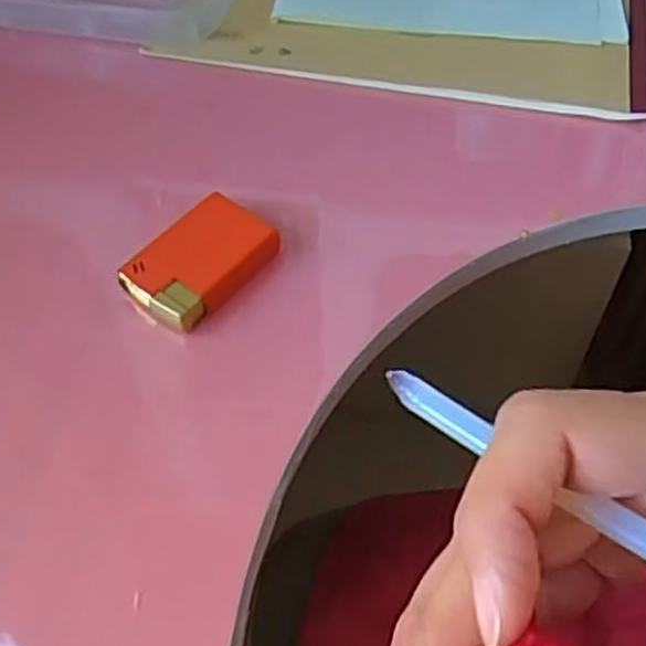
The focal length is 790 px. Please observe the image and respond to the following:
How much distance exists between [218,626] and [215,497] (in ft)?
0.79

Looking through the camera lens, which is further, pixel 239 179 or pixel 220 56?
pixel 239 179

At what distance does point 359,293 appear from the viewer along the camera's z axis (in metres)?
0.85

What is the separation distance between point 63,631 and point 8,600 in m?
0.10

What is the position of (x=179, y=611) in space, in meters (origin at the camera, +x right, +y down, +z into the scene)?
(-0.232, 0.466, 1.326)

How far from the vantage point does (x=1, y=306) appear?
1.02m

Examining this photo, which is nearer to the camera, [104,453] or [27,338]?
[27,338]

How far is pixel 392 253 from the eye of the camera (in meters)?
0.82

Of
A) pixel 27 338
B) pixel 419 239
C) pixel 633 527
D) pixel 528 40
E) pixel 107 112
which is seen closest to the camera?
pixel 633 527

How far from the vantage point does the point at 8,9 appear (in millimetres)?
410

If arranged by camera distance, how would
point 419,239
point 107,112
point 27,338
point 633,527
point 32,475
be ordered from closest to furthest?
point 633,527, point 107,112, point 419,239, point 27,338, point 32,475

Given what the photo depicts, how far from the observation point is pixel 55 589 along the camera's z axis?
1247 millimetres

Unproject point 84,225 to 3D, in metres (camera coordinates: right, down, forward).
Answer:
(-0.265, -0.109, 0.883)

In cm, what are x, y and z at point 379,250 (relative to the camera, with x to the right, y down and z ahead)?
(5.9, -7.6, 81.6)

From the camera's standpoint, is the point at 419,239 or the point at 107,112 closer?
the point at 107,112

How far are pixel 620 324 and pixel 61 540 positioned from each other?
0.87 metres

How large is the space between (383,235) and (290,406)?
0.50 m

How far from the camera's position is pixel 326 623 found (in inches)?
19.70

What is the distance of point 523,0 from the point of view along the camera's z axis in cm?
43.2

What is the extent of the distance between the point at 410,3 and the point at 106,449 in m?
0.93

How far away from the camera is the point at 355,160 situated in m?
0.74

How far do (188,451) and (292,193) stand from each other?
0.59 m

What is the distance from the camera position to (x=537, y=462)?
0.506ft
